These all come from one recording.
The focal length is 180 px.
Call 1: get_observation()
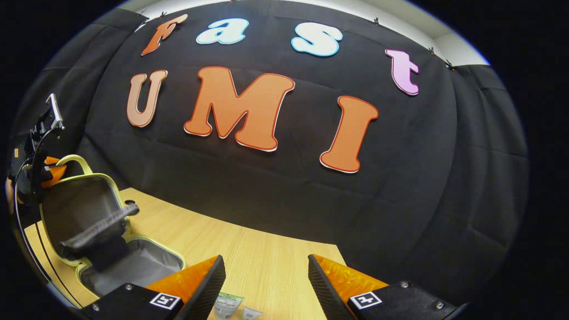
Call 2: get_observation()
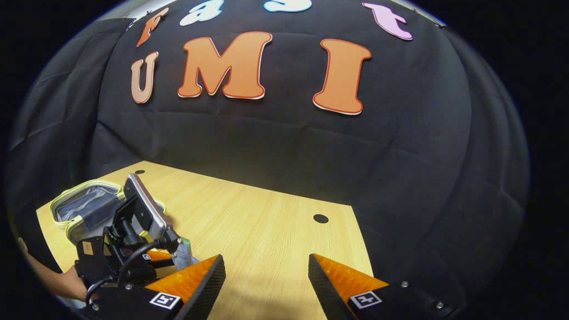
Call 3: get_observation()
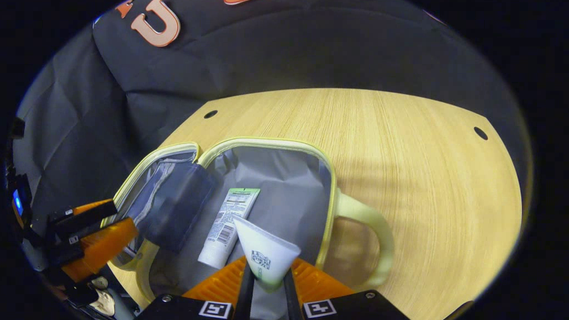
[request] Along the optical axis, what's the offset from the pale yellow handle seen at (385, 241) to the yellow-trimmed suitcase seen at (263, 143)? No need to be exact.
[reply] 84 mm.
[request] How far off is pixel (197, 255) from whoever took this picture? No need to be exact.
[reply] 192 mm.
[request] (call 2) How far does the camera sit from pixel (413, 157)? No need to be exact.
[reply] 517 mm.
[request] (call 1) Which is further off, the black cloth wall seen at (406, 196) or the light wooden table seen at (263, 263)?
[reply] The black cloth wall.
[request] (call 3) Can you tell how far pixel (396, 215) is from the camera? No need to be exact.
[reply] 194 mm.
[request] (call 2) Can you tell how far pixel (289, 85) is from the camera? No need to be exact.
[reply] 514 mm.
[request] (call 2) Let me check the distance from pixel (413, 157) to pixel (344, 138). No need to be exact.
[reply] 279 mm.
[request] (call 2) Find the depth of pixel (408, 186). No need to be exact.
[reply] 550 mm.
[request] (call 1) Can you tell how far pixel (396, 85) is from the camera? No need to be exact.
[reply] 562 mm.
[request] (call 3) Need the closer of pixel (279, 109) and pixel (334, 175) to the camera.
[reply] Pixel (334, 175).
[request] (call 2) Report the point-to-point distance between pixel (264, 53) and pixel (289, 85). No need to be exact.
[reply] 157 mm.
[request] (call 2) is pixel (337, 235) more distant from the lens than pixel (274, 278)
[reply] Yes.
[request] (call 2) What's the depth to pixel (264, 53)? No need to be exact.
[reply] 482 mm.
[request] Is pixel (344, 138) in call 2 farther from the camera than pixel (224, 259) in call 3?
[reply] Yes.
